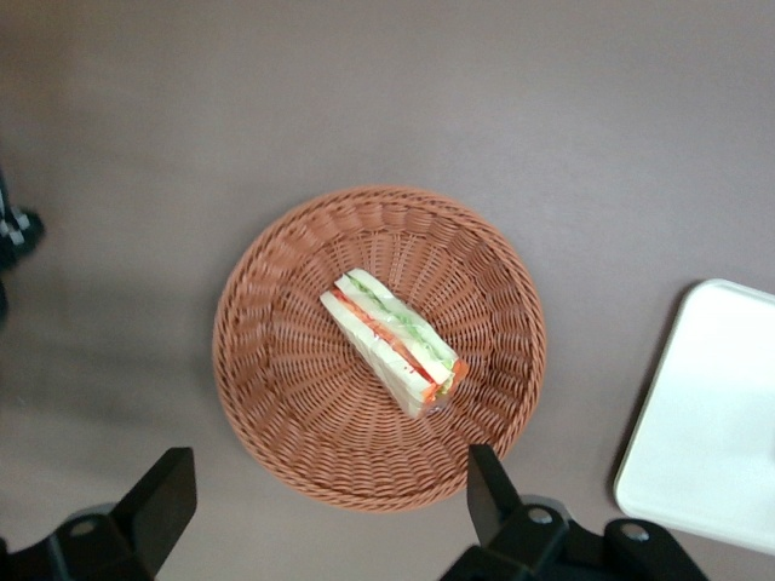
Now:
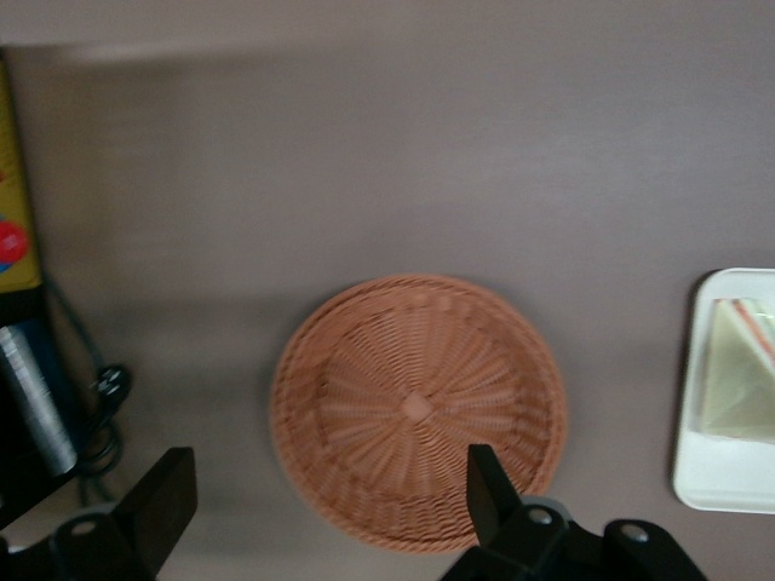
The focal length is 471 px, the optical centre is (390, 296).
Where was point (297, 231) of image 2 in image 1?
[301, 116]
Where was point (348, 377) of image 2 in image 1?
[314, 295]
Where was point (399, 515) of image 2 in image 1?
[333, 463]
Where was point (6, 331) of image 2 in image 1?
out of view
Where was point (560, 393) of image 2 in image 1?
[541, 361]
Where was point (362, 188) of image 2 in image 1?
[387, 90]
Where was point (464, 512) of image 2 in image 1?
[404, 474]
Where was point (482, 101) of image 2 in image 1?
[536, 39]
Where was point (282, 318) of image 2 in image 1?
[255, 211]
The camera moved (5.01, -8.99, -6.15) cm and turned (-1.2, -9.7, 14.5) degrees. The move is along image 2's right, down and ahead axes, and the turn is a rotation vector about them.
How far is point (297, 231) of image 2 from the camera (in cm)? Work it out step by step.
Match in image 1: (301, 116)
Lens distortion: small
With the camera's turn undone = (301, 116) rotated by (1.2, 9.7, -14.5) degrees = (338, 127)
Disparity in y = 127 - 231 = -104 px
Pixels from centre = 127 - 296 = -169 px
Depth = (focal length · move down - pixels from centre · move ahead) / disparity = (471 · (-8.99) - (-169) · (-6.15)) / (-104) = (-4234.29 - 1039.35) / (-104) = -5273.64 / (-104) = 50.7 cm
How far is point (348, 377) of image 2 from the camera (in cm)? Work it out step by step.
Match in image 1: (314, 295)
Lens distortion: small
With the camera's turn undone = (314, 295) rotated by (1.2, 9.7, -14.5) degrees = (394, 294)
Disparity in y = 294 - 377 = -83 px
Pixels from centre = 294 - 296 = -2 px
Depth = (focal length · move down - pixels from centre · move ahead) / disparity = (471 · (-8.99) - (-2) · (-6.15)) / (-83) = (-4234.29 - 12.3) / (-83) = -4246.59 / (-83) = 51.2 cm
